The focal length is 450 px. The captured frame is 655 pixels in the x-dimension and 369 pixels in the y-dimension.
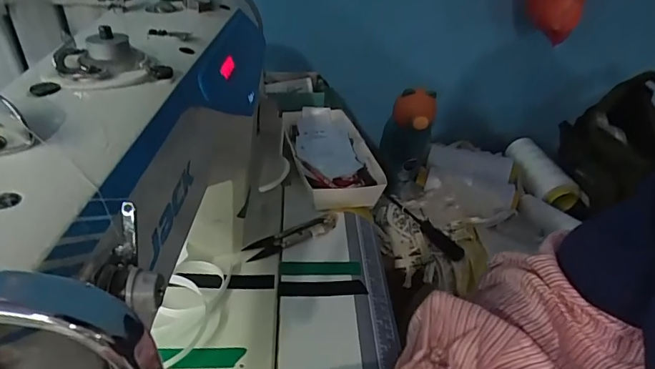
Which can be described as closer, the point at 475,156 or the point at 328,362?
the point at 328,362

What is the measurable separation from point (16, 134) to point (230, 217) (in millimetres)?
246

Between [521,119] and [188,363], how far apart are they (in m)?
0.895

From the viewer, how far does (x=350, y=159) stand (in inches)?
22.75

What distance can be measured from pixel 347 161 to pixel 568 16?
43.6cm

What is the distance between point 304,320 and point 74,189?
269 millimetres

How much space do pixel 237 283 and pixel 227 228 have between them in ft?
0.169

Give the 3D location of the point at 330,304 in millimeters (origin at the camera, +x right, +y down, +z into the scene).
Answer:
(3, 107, 400)

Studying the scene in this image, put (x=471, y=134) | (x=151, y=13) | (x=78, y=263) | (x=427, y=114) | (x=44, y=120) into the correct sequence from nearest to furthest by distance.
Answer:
(x=78, y=263), (x=44, y=120), (x=151, y=13), (x=427, y=114), (x=471, y=134)

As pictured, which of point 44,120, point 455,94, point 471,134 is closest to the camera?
point 44,120

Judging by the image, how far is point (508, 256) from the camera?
38.0 cm

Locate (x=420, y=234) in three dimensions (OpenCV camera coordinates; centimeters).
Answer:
(15.7, 8.4, 75.4)

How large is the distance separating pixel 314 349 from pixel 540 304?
0.573 feet

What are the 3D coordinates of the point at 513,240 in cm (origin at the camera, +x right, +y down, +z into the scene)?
(30.3, 9.2, 73.2)

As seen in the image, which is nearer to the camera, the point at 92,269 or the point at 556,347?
the point at 92,269

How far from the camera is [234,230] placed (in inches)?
16.70

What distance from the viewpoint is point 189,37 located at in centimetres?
28.2

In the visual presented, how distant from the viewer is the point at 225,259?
0.442 metres

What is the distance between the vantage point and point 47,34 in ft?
2.372

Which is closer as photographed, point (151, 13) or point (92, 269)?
point (92, 269)

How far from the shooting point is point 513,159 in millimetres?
887

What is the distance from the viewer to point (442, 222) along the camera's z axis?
2.601ft

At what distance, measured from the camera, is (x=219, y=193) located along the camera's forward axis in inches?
14.53
